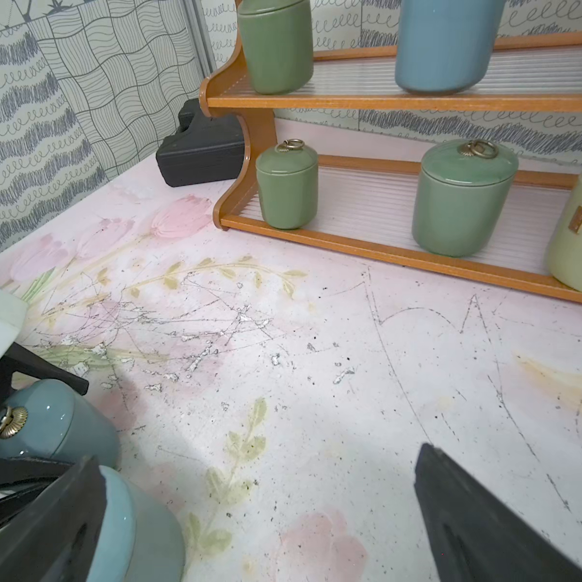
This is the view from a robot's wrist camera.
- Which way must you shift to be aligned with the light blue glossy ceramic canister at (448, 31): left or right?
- right
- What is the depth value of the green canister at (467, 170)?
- 293 millimeters
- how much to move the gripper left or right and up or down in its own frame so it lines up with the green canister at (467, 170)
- 186 millimeters to the right, 42 millimeters up
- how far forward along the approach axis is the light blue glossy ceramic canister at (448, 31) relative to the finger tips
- 241 millimeters
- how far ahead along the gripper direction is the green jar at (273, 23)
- 325 millimeters
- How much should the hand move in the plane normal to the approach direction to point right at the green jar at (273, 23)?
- 12 millimeters to the right, 158 millimeters up
